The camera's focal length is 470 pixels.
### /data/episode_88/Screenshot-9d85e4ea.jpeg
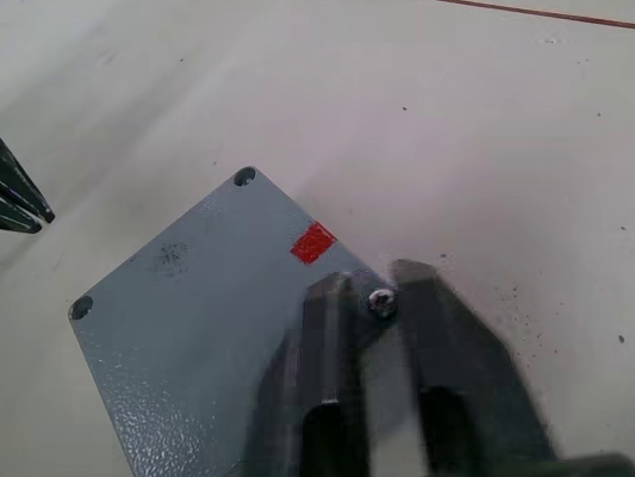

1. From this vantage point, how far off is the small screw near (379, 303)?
The small screw near (379, 303) sits about 9.7 cm away.
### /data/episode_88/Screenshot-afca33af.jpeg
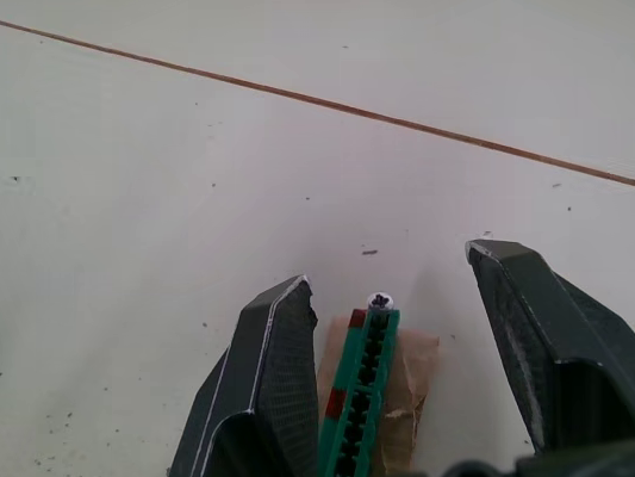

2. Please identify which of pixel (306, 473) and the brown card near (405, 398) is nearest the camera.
Pretty sure it's pixel (306, 473).
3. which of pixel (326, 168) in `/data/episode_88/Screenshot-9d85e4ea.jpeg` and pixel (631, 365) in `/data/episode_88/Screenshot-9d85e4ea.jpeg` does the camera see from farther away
pixel (326, 168) in `/data/episode_88/Screenshot-9d85e4ea.jpeg`
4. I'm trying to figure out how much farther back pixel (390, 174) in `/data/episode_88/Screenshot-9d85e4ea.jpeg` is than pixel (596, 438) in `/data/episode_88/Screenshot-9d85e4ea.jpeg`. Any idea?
by 7.5 cm
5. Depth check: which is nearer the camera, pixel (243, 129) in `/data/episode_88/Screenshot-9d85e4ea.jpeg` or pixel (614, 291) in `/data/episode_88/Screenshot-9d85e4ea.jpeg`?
Looks like pixel (614, 291) in `/data/episode_88/Screenshot-9d85e4ea.jpeg`.
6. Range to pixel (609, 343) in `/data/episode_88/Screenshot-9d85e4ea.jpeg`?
The camera is 13.1 cm from pixel (609, 343) in `/data/episode_88/Screenshot-9d85e4ea.jpeg`.
